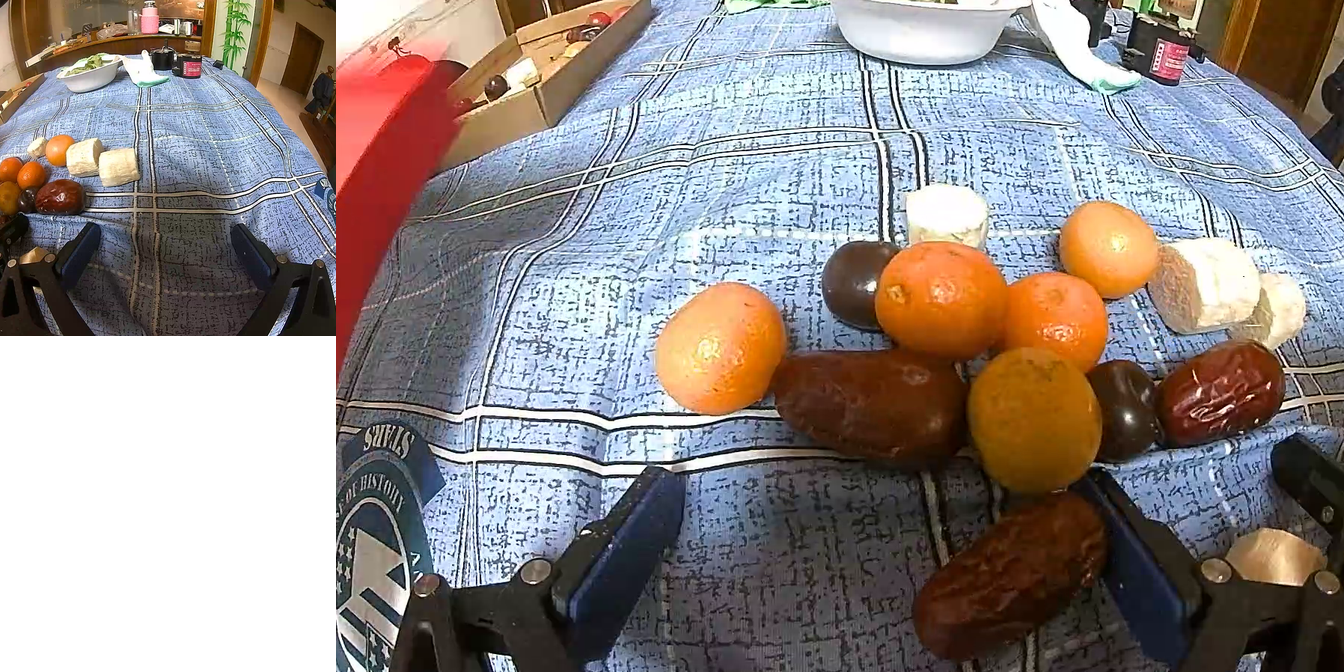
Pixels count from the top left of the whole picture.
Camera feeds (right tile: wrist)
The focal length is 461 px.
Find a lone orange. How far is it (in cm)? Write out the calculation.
Location: (721, 349)
Edges: (684, 409), (757, 290)
Span in the image = √((757 - 684)² + (409 - 290)²) = 140 px
Actual span ≈ 3.4 cm
Depth = focal length · actual span / span in the image = 461 · 3.4 / 140 = 11.2 cm
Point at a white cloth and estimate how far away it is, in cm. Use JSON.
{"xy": [1073, 34], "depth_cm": 27.4}
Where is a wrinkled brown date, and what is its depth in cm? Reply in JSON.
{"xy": [1009, 577], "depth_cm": 7.8}
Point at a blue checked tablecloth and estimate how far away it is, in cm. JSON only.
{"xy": [757, 155], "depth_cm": 20.0}
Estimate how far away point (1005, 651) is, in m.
0.09
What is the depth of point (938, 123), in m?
0.22
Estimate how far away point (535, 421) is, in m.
0.11
